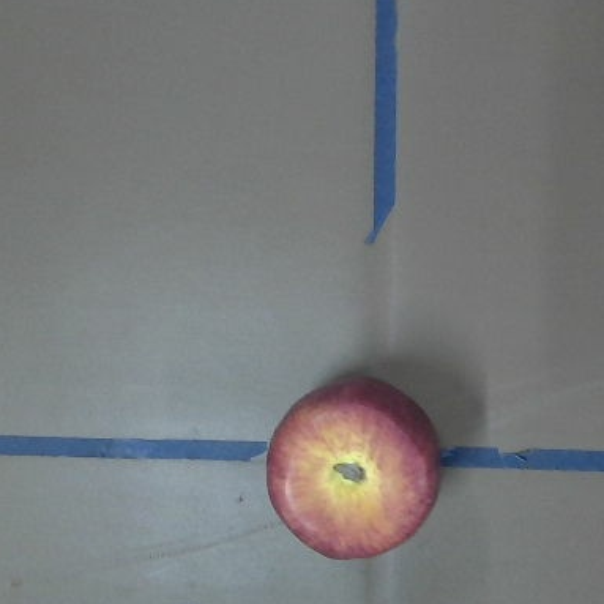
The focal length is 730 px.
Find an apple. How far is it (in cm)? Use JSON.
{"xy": [352, 458], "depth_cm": 28.7}
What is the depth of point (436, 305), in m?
0.335
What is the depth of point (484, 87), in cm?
32.1
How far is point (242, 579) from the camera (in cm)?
36.0
